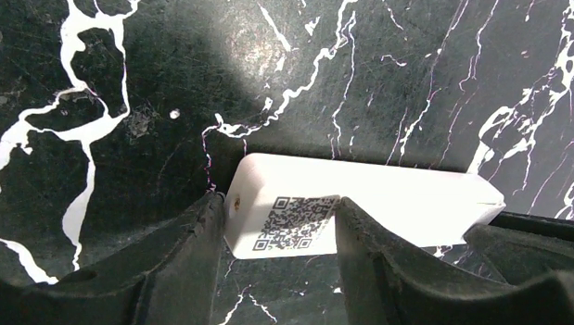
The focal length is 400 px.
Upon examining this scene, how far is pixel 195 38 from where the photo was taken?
0.114m

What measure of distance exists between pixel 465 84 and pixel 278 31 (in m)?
0.098

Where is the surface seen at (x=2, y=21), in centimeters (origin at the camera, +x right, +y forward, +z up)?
(-6.7, 9.2, 3.3)

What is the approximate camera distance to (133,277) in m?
0.075

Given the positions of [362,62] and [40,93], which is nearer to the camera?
[40,93]

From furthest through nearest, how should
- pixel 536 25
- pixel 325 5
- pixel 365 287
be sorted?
pixel 536 25 → pixel 325 5 → pixel 365 287

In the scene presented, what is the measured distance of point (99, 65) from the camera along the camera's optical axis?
10.7 centimetres

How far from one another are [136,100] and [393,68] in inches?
3.71

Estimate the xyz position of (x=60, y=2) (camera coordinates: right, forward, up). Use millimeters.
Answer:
(-55, 95, 39)

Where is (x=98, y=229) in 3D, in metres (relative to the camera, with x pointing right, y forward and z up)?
(-0.064, 0.137, -0.023)

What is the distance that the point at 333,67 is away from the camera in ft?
0.463

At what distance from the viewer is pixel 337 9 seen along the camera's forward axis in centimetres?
12.9

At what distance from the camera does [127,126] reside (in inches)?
4.72

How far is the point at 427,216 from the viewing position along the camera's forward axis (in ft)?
0.594

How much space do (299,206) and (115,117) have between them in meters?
0.066

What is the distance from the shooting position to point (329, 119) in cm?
15.4

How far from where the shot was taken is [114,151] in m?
0.123

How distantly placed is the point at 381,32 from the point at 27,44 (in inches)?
4.28

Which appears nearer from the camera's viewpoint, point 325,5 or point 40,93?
point 40,93

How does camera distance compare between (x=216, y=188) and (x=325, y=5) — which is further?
(x=216, y=188)

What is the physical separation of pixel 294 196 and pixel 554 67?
0.158 m

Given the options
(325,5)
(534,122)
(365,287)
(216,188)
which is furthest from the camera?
(534,122)

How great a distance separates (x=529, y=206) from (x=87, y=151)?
283 millimetres
